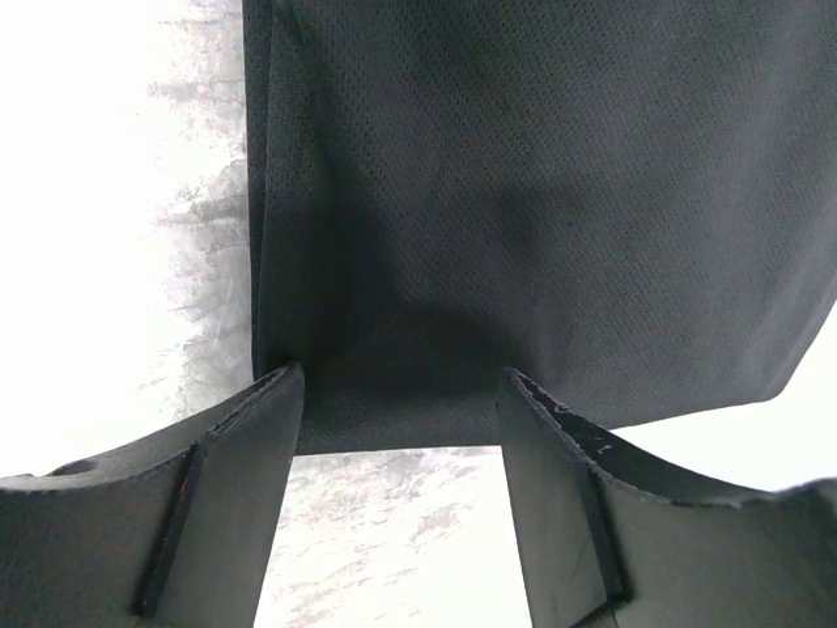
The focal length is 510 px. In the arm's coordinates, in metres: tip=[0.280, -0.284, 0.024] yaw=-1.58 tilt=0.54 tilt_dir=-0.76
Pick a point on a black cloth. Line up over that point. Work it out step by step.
Black cloth: at (580, 195)
Spot straight below the gripper: (384, 359)
Gap right in the picture: about 0.059 m
Gap up in the picture: about 0.048 m
Picture right, in the arm's axes = (cos(yaw), sin(yaw)) = (cos(-1.58), sin(-1.58)) = (-0.009, -1.000)
Picture up, in the arm's axes = (-sin(yaw), cos(yaw)) = (1.000, -0.009)
Move = gap right * picture right + gap up * picture up = 0.059 * (-0.009, -1.000) + 0.048 * (1.000, -0.009) = (0.047, -0.059) m
Goal = tip + move = (0.280, -0.284) + (0.047, -0.059) = (0.327, -0.343) m
Distance to move = sqrt(0.047^2 + (-0.059)^2) = 0.075 m
Lined up before the move (within 0.02 m)? 0.075 >= 0.02, so no
